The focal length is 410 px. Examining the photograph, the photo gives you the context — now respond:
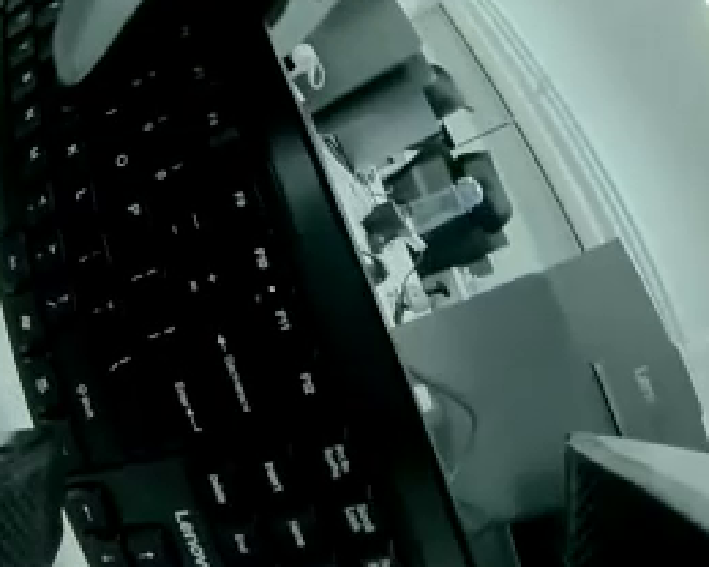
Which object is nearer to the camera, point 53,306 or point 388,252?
point 53,306

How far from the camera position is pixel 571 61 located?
2.777m

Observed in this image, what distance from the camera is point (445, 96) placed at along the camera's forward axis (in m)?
1.335

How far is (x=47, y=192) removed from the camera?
129 millimetres

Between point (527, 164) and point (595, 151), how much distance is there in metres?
0.608

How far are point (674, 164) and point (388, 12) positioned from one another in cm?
278.9

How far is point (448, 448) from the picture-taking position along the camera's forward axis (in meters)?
0.524

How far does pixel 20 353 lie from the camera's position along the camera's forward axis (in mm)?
129

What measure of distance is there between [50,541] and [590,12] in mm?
3858

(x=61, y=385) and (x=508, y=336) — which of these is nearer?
(x=61, y=385)

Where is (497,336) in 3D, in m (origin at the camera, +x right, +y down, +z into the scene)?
(0.184, 0.070, 0.526)

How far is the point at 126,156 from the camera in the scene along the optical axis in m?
0.122

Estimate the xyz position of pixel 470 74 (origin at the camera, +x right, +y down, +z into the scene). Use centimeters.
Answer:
(108.9, -185.7, 341.6)

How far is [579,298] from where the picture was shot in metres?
0.690

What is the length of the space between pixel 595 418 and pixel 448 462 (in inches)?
7.38

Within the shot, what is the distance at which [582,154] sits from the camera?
280.1 cm

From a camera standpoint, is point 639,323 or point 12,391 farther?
point 639,323

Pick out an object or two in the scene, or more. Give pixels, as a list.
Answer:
- keyboard [189,353]
